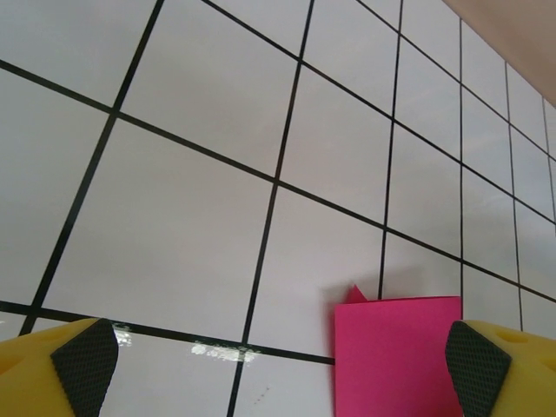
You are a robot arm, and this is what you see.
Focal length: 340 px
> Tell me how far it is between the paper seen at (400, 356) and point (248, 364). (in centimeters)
about 10 cm
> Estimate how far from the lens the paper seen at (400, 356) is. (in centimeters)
about 22 cm
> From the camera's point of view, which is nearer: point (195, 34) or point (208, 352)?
point (208, 352)
